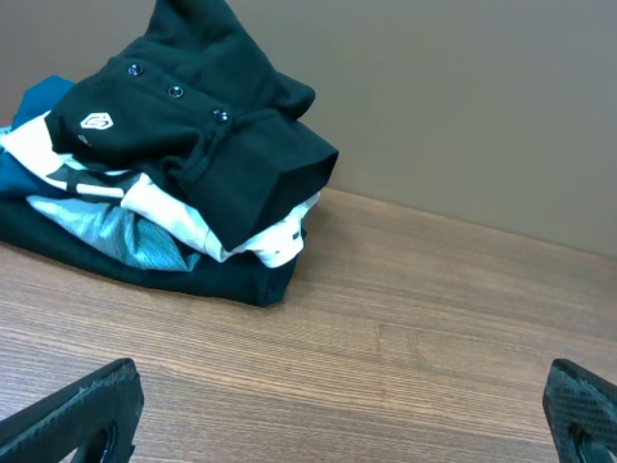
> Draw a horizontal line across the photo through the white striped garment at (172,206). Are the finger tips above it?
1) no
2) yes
1
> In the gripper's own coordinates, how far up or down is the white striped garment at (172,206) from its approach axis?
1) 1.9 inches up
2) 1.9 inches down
2
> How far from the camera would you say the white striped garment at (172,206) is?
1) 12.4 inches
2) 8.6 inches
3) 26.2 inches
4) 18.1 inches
1
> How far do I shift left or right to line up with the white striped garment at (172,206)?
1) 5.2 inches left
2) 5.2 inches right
1
